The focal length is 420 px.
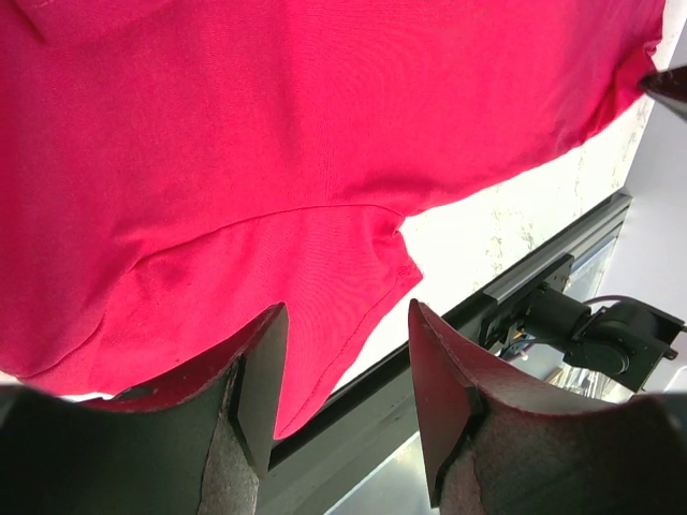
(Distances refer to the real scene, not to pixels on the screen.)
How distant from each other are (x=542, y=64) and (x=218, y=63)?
0.854 ft

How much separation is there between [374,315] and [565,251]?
1.187 feet

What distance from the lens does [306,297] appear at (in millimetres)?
247

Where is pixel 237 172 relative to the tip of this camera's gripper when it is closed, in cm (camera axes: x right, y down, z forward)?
(-4.7, -5.6, 3.3)

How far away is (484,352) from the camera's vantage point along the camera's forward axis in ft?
0.326

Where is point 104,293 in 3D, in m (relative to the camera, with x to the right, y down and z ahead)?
(-0.091, 0.013, 0.155)

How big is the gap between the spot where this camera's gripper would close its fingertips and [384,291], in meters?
0.149

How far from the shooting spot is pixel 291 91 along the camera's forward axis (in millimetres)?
183

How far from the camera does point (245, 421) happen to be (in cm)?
9.2

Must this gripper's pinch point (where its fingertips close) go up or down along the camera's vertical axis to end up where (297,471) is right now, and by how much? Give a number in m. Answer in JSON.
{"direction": "down", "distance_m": 0.148}

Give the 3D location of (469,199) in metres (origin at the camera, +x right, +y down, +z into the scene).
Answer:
(0.095, -0.048, 0.332)

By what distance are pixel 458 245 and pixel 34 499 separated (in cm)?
33.7

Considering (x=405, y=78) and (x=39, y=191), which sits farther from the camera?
(x=405, y=78)

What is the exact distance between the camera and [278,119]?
18.5 centimetres

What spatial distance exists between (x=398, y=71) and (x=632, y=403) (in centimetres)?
21.6

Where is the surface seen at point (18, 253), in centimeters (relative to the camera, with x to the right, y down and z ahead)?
(-11.0, -0.2, 13.8)

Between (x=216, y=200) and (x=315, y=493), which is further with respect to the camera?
(x=315, y=493)

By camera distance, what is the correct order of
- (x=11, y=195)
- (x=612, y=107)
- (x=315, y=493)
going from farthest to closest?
(x=612, y=107)
(x=315, y=493)
(x=11, y=195)

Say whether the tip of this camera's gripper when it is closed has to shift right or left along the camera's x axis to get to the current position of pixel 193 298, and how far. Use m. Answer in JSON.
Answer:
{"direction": "left", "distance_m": 0.070}

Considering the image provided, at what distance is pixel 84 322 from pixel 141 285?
2.8cm

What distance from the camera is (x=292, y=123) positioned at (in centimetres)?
19.1

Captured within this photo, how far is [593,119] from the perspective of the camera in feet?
1.346

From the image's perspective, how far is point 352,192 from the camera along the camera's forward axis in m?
0.233

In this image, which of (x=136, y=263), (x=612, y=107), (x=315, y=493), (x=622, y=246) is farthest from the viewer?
(x=622, y=246)

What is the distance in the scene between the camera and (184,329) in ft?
0.643

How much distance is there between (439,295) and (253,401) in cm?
28.6
